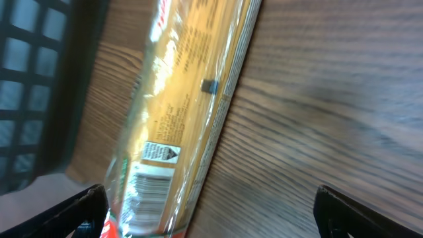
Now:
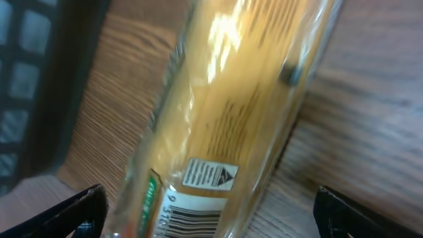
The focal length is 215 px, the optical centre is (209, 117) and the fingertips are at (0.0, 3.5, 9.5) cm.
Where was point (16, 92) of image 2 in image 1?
[32, 107]
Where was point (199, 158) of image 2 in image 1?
[152, 142]
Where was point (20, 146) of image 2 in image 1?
[37, 148]
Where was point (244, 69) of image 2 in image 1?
[175, 86]
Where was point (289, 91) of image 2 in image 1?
[211, 97]
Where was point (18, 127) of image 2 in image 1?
[34, 133]
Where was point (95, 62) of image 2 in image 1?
[92, 80]
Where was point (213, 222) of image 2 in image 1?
[165, 184]
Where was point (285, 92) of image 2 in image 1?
[209, 98]
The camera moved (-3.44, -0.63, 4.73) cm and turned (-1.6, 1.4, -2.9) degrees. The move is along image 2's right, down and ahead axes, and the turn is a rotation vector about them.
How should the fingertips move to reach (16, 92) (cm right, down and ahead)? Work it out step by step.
In image 1: (32, 107)
Lens distortion: small
Corrected for the turn = (32, 107) rotated by (1.6, -1.4, 2.9) degrees = (23, 91)
Parallax in x = 23 − 16 = 7 px, too small to triangulate
Estimated depth ≈ 15.5 cm
Right of the camera ≈ -14.1 cm
Down from the camera ≈ -1.8 cm
From the fingertips = (right, down, depth) − fingertips = (-14.1, -1.8, 15.5) − (0.0, 3.5, 9.5) = (-14.1, -5.3, 6.0) cm
Between the fingers? no
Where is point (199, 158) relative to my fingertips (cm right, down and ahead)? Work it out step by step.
In image 1: (152, 142)
Lens distortion: small
Corrected for the turn = (152, 142) rotated by (1.6, -1.4, 2.9) degrees = (145, 133)
Parallax in x = 145 − 199 = -54 px
Pixels from centre = 145 − 209 = -64 px
Depth = (focal length × move right − pixels from centre × move ahead) ÷ parallax = (215 × (-3.44) − (-64) × 4.73) ÷ (-54) = (-739.6 − (-302.72)) ÷ (-54) = -436.88 ÷ (-54) = 8.1 cm
Right of the camera = (x − centre x) × depth ÷ focal length = (199 − 209) × 8.1 ÷ 215 = -0.4 cm
Down from the camera = (y − centre y) × depth ÷ focal length = (158 − 117) × 8.1 ÷ 215 = 1.5 cm
From the fingertips = (right, down, depth) − fingertips = (-0.4, 1.5, 8.1) − (0.0, 3.5, 9.5) = (-0.4, -2.0, -1.4) cm
Between the fingers? no
